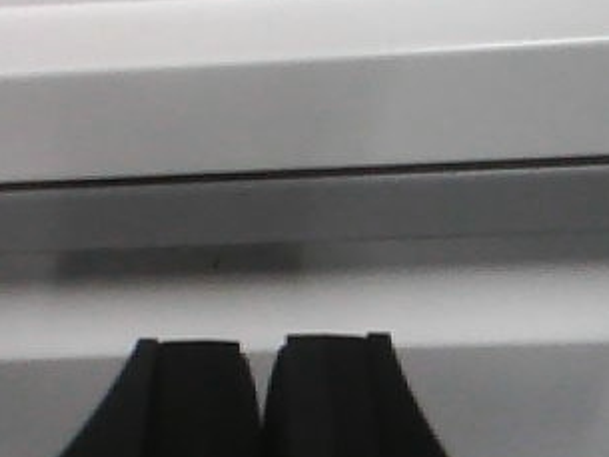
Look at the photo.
depth of the spot at pixel x=6, y=196 (centimetres) ... 18
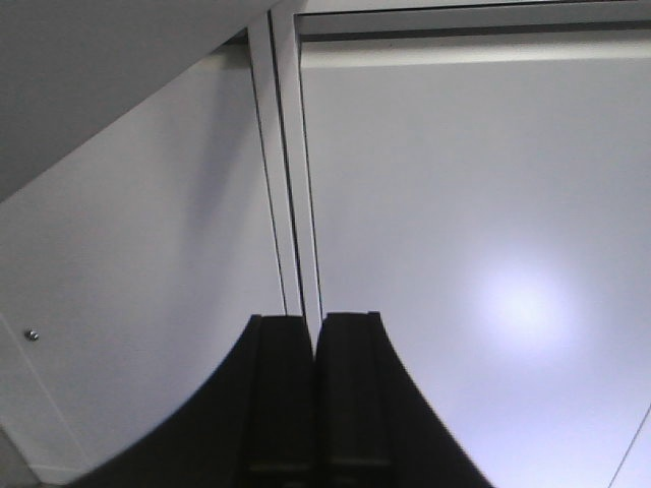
depth of the spot at pixel x=486, y=82 (centimetres) ... 44
